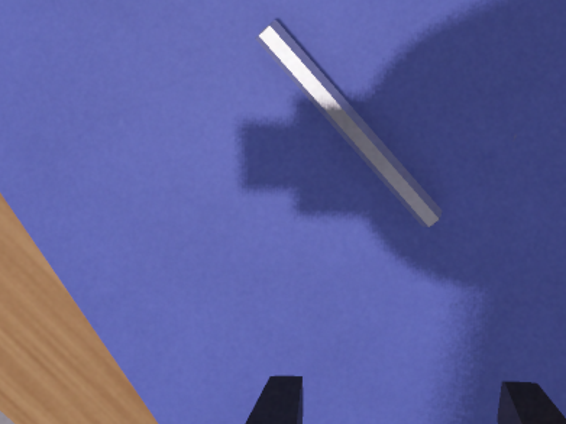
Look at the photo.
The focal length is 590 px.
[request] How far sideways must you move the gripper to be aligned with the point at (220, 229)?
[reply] left by 5.2cm
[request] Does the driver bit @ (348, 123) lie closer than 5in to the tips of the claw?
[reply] yes
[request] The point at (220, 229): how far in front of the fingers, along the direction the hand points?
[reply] roughly 10.2cm
